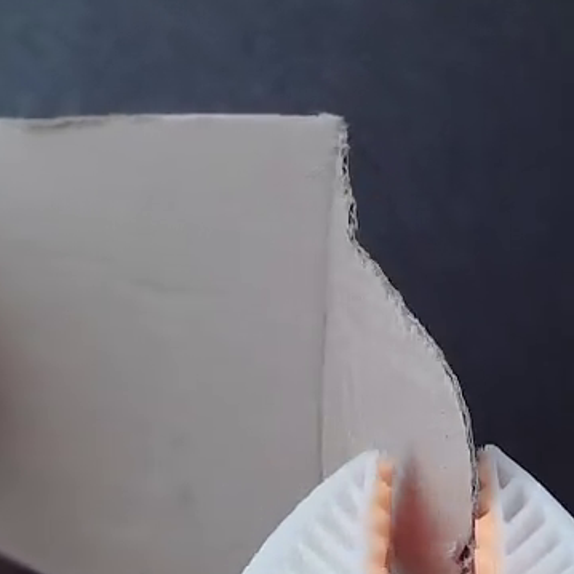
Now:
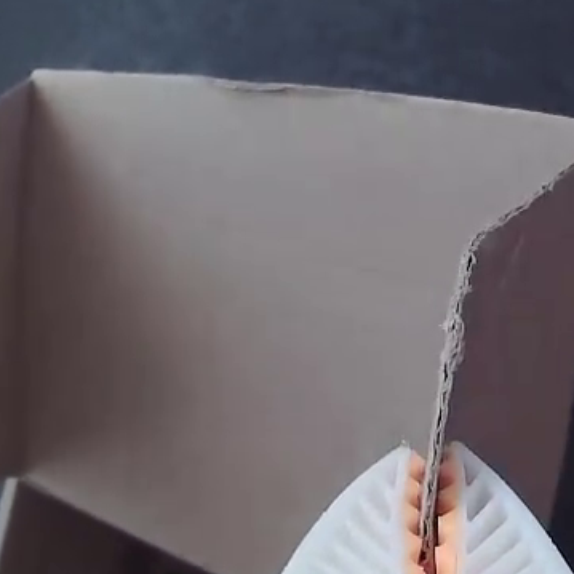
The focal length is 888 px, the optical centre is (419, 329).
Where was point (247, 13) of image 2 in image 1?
[114, 45]
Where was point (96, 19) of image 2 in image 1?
out of view
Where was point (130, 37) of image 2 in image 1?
[14, 80]
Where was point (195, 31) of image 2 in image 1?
[70, 67]
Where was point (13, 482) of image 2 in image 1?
out of view
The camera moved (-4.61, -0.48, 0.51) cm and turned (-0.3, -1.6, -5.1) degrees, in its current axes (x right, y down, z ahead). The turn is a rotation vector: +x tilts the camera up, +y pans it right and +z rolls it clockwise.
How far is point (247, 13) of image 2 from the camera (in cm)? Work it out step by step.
Same point in image 1: (114, 45)
Lens distortion: too large to triangulate
Depth ≈ 40.2 cm
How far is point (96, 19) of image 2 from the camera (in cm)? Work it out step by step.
Same point in image 1: out of view, so can't triangulate
Depth ≈ 44.0 cm
